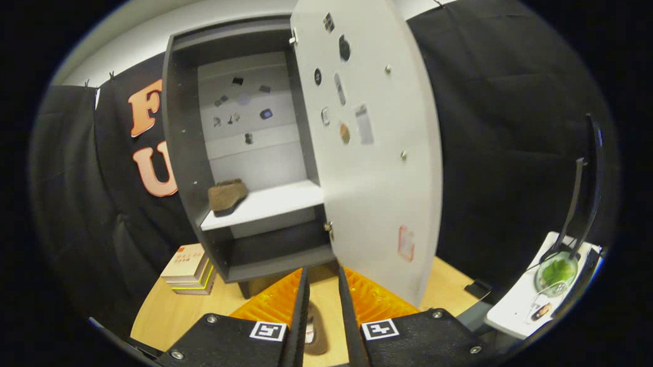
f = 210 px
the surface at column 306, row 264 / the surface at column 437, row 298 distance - 39 centimetres
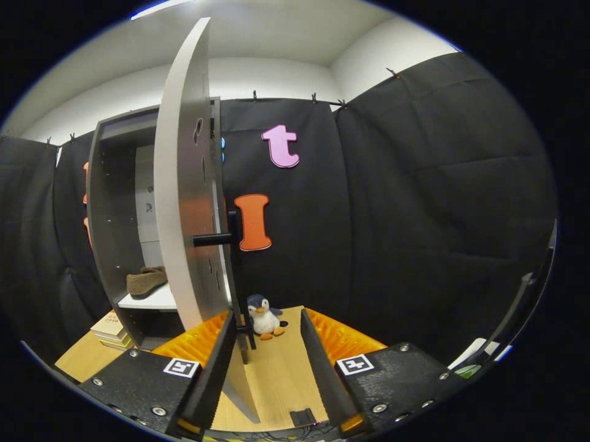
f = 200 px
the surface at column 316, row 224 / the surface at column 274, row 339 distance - 67 centimetres
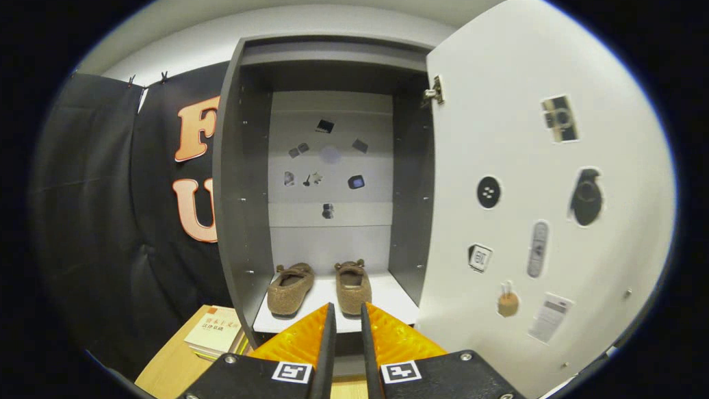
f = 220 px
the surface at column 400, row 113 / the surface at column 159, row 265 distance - 116 centimetres
